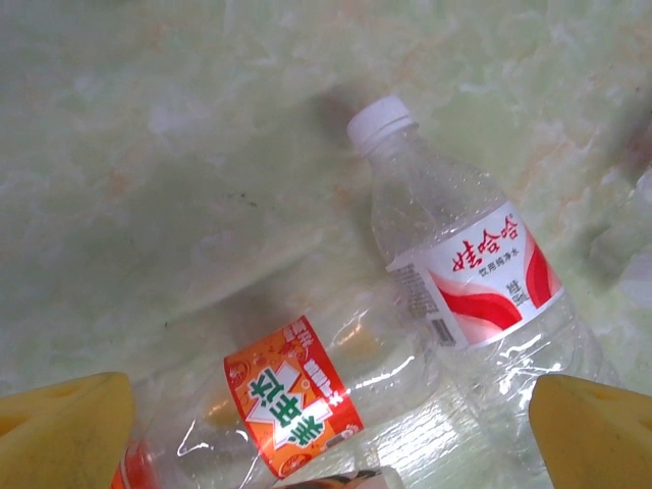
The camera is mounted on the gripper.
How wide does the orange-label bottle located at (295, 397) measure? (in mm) 40 mm
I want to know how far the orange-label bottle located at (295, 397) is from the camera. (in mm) 156 mm
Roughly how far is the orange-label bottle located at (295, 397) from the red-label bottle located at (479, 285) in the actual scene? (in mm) 89 mm
